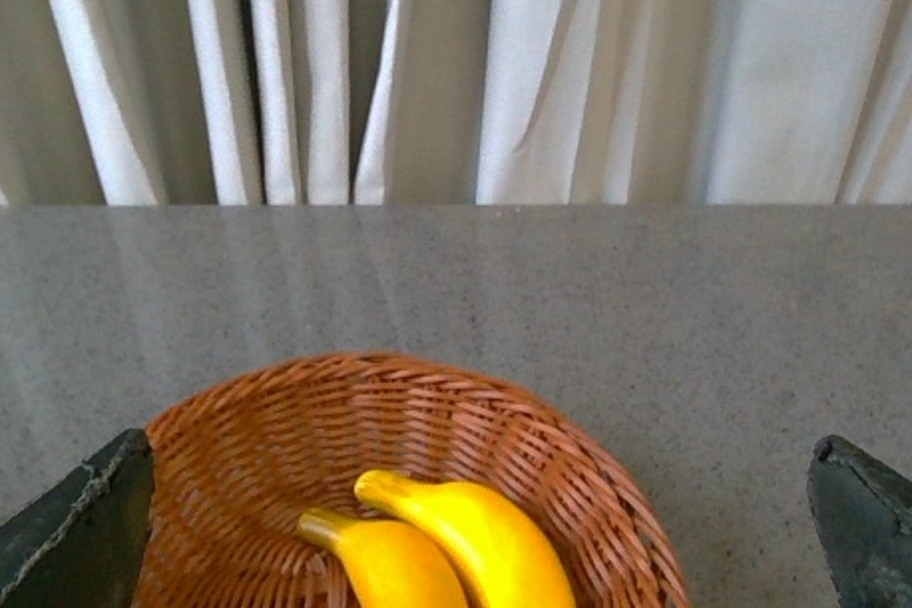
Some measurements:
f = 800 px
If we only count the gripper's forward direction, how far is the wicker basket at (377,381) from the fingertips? 219 mm or so.
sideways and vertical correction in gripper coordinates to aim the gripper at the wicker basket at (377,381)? It's 27 mm to the left and 156 mm down.
